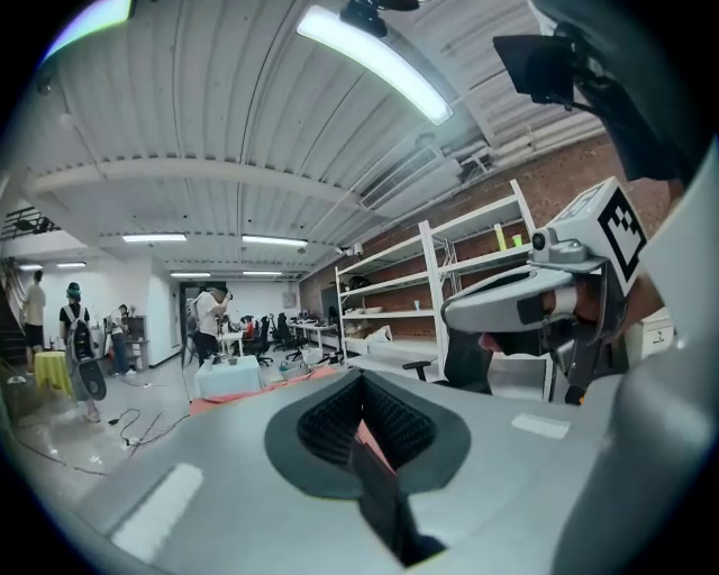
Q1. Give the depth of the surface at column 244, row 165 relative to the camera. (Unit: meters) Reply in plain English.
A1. From the lens, the surface at column 244, row 165 is about 1.519 meters away.

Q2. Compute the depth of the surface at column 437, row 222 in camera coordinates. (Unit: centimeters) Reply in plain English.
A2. Seen from the camera, the surface at column 437, row 222 lies at a depth of 227.0 centimeters.

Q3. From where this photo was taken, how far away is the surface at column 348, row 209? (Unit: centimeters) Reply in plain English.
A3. The surface at column 348, row 209 is at a depth of 290.4 centimeters.

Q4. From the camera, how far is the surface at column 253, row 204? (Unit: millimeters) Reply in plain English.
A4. Seen from the camera, the surface at column 253, row 204 lies at a depth of 2335 millimeters.

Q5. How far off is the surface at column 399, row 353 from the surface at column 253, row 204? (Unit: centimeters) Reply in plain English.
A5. Going straight from the surface at column 253, row 204 to the surface at column 399, row 353 covers 352.4 centimeters.

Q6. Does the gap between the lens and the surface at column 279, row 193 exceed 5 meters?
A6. no

